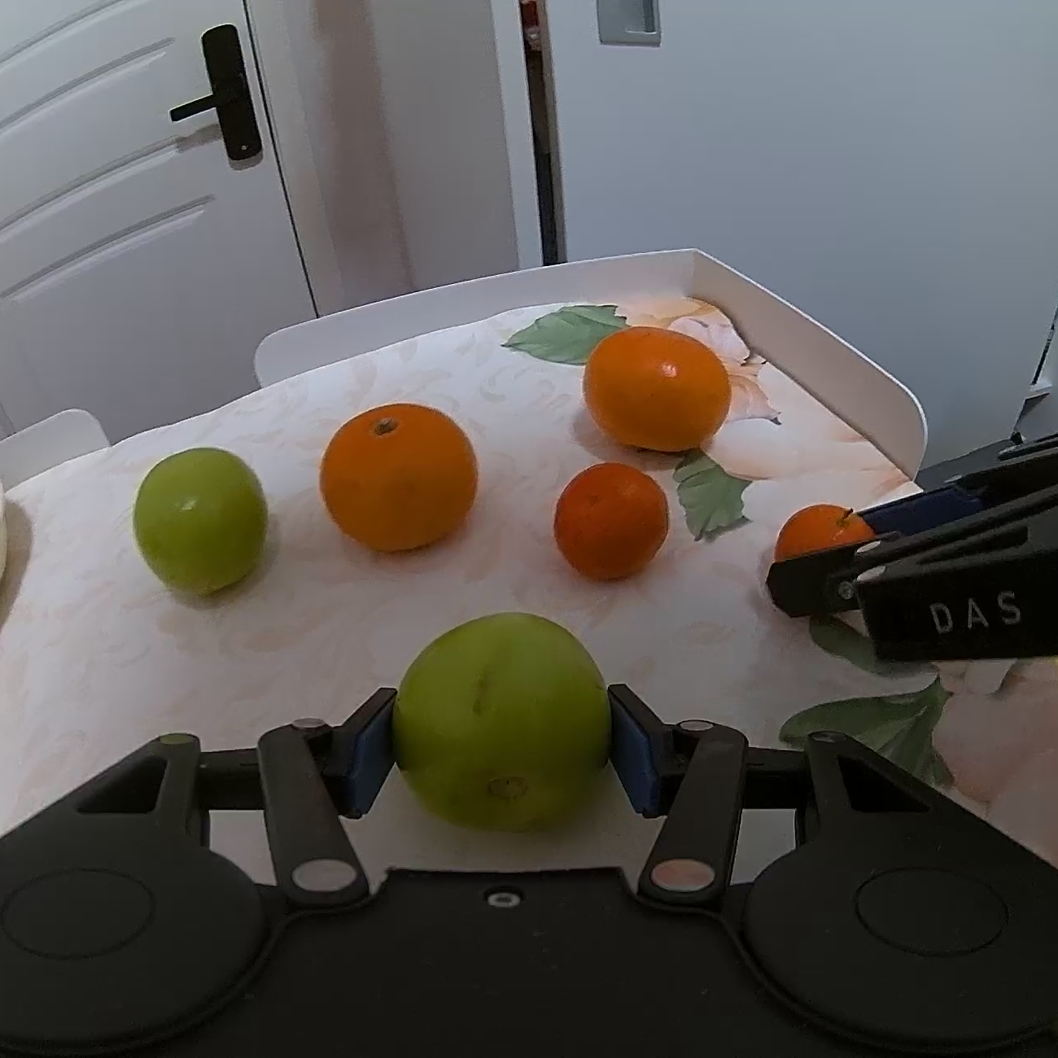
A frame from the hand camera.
At which pixel can you see a big orange, and how far away, in cm?
Answer: x=398, y=477, 20 centimetres
Do you have the worktop in sight? Reply YES or NO.
Answer: YES
